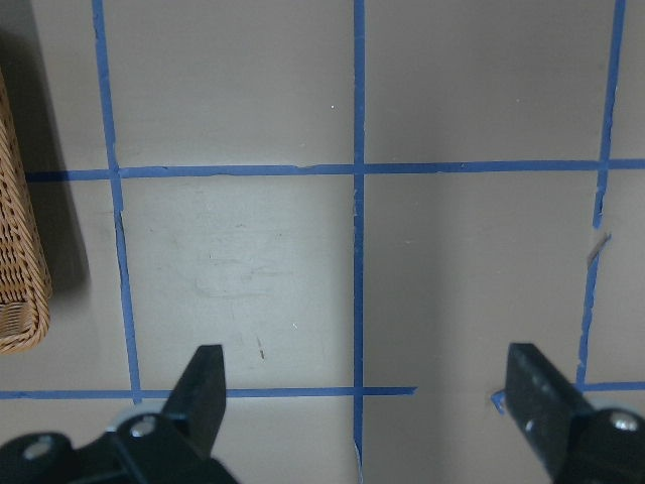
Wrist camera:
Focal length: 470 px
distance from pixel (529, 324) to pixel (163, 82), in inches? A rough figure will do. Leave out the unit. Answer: 17
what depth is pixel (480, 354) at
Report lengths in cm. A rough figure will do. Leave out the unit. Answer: 50
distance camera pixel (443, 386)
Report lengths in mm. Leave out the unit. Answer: 504
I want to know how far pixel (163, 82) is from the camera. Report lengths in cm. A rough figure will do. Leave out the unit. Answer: 44
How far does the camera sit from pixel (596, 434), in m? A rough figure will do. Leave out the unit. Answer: 0.10
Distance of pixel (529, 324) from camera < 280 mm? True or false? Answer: false
